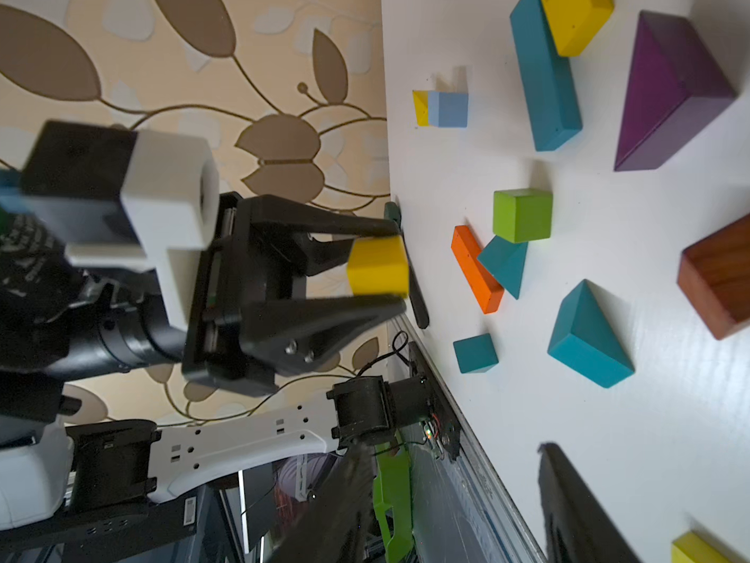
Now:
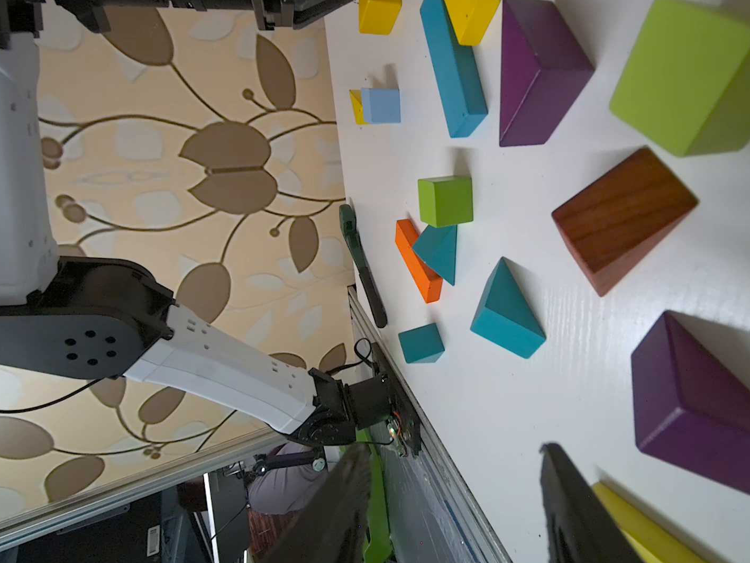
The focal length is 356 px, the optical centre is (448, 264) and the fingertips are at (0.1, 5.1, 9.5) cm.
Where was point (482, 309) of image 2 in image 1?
[566, 335]
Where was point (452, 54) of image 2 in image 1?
[549, 65]
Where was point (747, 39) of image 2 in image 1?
out of view
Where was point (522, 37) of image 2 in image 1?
[663, 59]
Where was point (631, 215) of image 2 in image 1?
out of view
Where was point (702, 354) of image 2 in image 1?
out of view
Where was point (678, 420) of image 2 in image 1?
out of view
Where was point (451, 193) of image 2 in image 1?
[532, 209]
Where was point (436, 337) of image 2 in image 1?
[490, 348]
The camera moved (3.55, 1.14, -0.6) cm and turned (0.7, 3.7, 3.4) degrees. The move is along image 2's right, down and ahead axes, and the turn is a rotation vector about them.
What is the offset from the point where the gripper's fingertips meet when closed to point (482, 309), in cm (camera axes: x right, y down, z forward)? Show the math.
Same point in image 1: (566, 335)
Lens distortion: small
Corrected for the turn = (566, 335) rotated by (-0.7, -3.7, -3.4) degrees = (545, 332)
Parallax in x = 545 - 482 = 63 px
Pixels from centre = 545 - 448 = 97 px
Depth = (focal length × move right - pixels from centre × move ahead) / parallax = (356 × 3.55 - 97 × (-0.6)) / 63 = (1263.8 - (-58.2)) / 63 = 1322 / 63 = 21.0 cm
Right of the camera ≈ 2.0 cm
Down from the camera ≈ 2.5 cm
Offset = (right, down, depth) - fingertips = (2.0, 2.5, 21.0) - (0.1, 5.1, 9.5) = (1.9, -2.6, 11.5) cm
Between the fingers? no
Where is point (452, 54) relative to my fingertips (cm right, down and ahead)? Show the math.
Same point in image 1: (549, 65)
Lens distortion: small
Corrected for the turn = (549, 65) rotated by (-0.7, -3.7, -3.4) degrees = (512, 69)
Parallax in x = 512 - 452 = 60 px
Pixels from centre = 512 - 448 = 64 px
Depth = (focal length × move right - pixels from centre × move ahead) / parallax = (356 × 3.55 - 64 × (-0.6)) / 60 = (1263.8 - (-38.4)) / 60 = 1302.2 / 60 = 21.7 cm
Right of the camera ≈ 0.2 cm
Down from the camera ≈ -11.9 cm
Offset = (right, down, depth) - fingertips = (0.2, -11.9, 21.7) - (0.1, 5.1, 9.5) = (0.1, -17.0, 12.2) cm
Between the fingers? no
